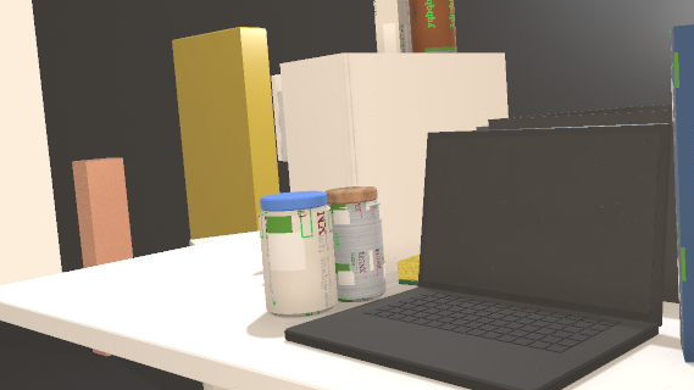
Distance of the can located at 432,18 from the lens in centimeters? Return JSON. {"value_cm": 119.8}
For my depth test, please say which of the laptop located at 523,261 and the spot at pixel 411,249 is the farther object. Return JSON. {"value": "spot at pixel 411,249"}
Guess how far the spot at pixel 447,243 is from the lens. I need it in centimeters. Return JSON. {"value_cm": 94.2}
